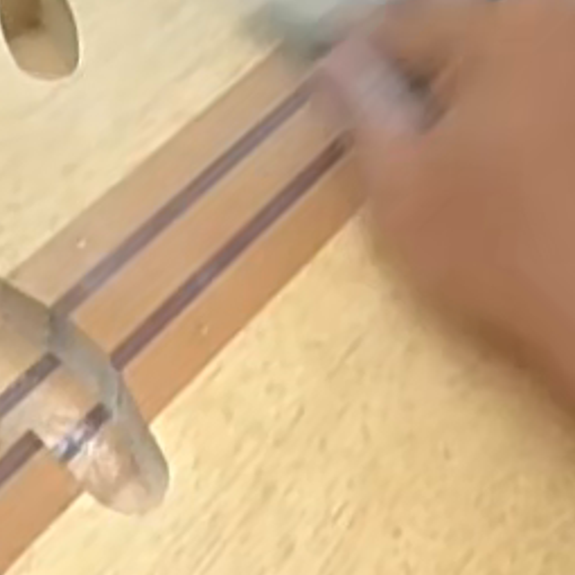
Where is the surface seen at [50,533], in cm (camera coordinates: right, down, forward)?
(-5.5, 5.7, 30.1)

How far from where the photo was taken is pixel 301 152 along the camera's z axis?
1.253ft

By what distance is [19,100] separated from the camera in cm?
38.1

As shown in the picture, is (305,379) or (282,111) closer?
(305,379)

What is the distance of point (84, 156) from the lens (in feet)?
1.218

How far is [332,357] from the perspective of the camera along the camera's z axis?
343 millimetres

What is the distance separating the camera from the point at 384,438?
330 millimetres

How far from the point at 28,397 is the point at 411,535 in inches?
4.16

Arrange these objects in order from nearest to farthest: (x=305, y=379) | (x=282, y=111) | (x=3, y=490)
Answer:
(x=3, y=490) → (x=305, y=379) → (x=282, y=111)

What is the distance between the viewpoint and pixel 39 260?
1.137 feet

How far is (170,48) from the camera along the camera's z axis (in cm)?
40.4

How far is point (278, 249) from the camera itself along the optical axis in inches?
14.23

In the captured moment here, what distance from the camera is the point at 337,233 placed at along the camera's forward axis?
368mm

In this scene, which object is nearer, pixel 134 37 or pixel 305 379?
pixel 305 379

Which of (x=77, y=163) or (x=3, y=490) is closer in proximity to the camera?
(x=3, y=490)

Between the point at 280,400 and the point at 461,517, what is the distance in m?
0.052

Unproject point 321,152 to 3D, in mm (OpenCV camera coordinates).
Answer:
(10, -40, 382)

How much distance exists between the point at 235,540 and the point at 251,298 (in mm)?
71

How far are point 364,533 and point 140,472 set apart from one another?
60 mm

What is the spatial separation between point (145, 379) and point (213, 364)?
1.8cm

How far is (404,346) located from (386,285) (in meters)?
0.020

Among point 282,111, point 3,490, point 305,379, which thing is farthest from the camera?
point 282,111

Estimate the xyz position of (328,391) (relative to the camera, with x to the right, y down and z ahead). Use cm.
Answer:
(1.0, 2.6, 33.6)
